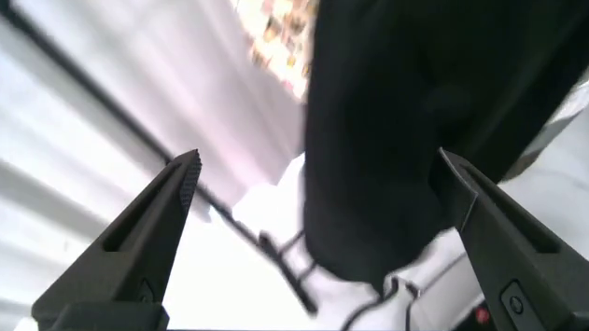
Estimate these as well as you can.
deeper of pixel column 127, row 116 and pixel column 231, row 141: pixel column 231, row 141
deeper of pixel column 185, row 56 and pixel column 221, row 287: pixel column 221, row 287
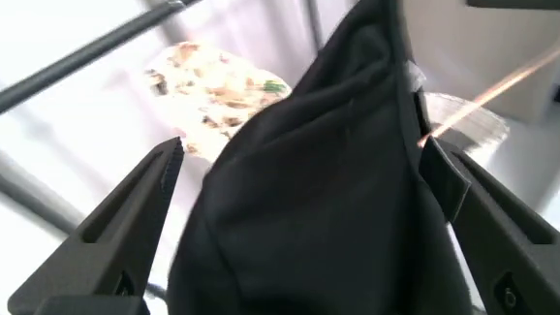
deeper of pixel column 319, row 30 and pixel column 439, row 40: pixel column 439, row 40
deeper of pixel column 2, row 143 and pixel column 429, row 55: pixel column 429, row 55
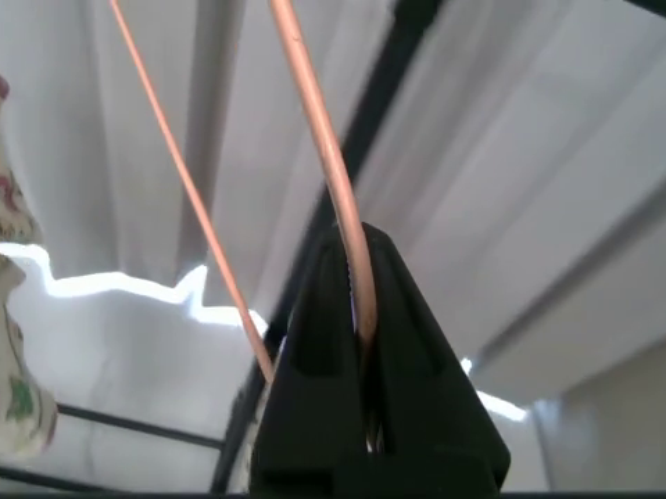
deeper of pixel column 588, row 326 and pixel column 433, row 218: pixel column 588, row 326
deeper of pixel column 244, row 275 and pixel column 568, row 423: pixel column 568, row 423
